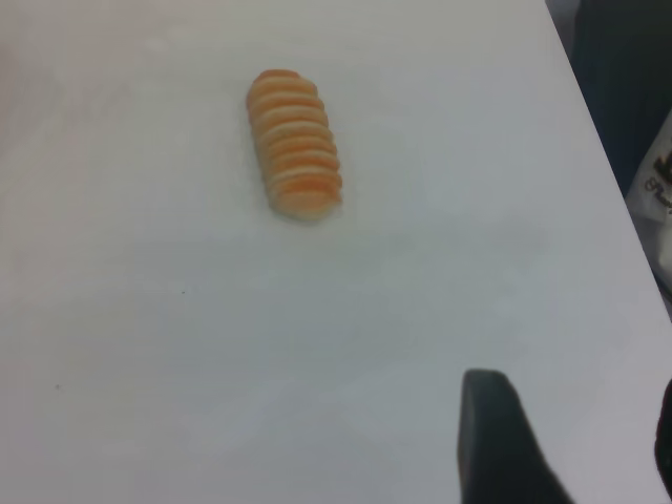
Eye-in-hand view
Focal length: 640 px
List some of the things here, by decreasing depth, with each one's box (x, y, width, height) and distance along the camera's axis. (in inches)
- white plastic bag: [626, 113, 46, 184]; 25.7 in
- brown ridged bread roll: [247, 70, 95, 150]; 19.5 in

